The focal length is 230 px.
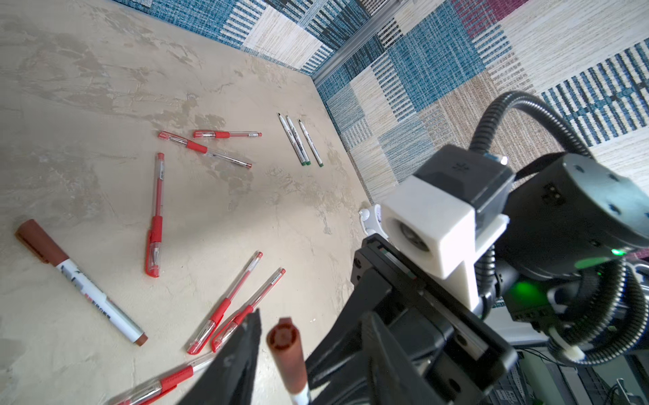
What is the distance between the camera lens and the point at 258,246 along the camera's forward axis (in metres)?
0.37

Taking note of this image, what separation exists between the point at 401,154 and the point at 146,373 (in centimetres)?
75.0

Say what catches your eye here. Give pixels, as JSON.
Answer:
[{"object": "cap", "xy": [286, 353]}]

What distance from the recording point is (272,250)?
0.39 meters

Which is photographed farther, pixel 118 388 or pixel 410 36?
pixel 410 36

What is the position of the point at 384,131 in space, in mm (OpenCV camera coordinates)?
(237, -204, 758)

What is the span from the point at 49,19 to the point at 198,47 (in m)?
0.20

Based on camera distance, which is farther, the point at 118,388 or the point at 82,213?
the point at 82,213

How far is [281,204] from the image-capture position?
0.45 metres

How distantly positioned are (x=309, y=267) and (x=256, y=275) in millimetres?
124

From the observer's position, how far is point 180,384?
0.768 ft

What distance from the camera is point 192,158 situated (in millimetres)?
345

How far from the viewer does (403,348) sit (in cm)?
11.6

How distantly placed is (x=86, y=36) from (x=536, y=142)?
35.14 inches

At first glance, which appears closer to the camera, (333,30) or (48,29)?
(48,29)

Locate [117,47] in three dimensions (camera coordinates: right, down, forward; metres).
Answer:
(-0.280, -0.201, 0.324)

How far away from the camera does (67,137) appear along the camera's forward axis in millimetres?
243

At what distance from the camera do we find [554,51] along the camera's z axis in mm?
513
